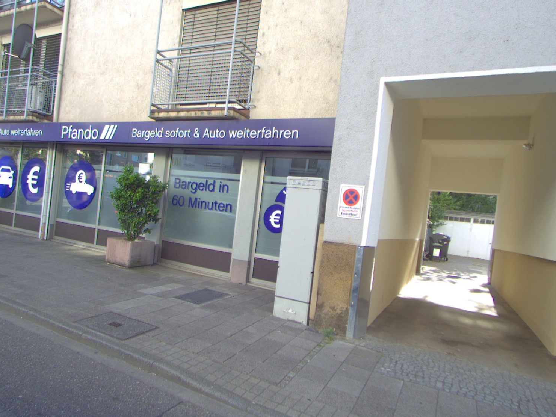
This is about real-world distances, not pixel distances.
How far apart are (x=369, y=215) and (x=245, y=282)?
9.92 ft

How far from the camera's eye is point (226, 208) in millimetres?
7160

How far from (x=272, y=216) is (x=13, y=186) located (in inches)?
324

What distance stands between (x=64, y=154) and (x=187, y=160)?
3.42 meters

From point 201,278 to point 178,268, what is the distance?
30.6 inches

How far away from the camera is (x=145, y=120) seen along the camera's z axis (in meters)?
8.16

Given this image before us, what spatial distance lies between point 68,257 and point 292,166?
535 cm

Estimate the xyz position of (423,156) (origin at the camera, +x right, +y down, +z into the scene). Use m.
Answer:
(3.96, -1.37, 10.49)

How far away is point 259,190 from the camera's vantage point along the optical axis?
692 cm

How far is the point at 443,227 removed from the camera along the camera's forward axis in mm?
27939

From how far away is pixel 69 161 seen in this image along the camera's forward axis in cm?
960

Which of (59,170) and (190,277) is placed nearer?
(190,277)

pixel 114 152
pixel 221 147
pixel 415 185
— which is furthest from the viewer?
pixel 114 152

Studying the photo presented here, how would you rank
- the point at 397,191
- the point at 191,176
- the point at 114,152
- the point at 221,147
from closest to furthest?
the point at 397,191 → the point at 221,147 → the point at 191,176 → the point at 114,152

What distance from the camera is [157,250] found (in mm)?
7774

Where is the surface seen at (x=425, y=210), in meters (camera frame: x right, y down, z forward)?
(5.44, 0.10, 14.13)

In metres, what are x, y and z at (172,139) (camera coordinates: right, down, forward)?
(-2.07, -1.28, 7.16)

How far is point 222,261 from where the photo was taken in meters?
7.15

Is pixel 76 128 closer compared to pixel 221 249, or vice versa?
pixel 221 249

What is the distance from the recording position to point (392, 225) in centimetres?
643

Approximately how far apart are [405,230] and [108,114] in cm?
726

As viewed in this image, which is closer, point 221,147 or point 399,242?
point 221,147

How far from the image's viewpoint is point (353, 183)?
4706 millimetres
